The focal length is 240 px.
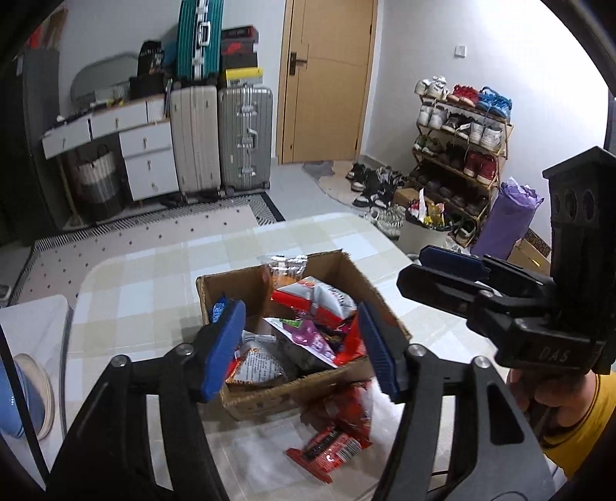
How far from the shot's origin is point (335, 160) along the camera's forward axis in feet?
8.250

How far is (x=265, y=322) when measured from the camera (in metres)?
0.280

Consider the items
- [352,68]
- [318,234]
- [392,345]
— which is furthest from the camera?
[352,68]

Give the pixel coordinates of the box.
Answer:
(269, 396)

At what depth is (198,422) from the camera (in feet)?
0.158

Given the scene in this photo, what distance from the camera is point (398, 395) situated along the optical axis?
0.203 feet

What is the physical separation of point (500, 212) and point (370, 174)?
114.3 centimetres

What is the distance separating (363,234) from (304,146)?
1.947 metres

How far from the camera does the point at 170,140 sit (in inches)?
48.30

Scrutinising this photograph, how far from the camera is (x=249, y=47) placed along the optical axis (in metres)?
1.202

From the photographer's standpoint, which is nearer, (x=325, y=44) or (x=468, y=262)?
(x=468, y=262)

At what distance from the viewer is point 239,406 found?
17.5 cm

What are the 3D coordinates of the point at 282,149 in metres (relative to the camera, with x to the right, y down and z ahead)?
(-0.184, -0.894, 2.181)

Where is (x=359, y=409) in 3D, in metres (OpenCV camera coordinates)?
(0.061, 0.177, 0.202)

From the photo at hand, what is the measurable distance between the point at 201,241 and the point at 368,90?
2513mm

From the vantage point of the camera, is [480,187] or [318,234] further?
[480,187]

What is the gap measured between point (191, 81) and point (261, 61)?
0.772 m

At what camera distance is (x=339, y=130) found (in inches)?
91.56
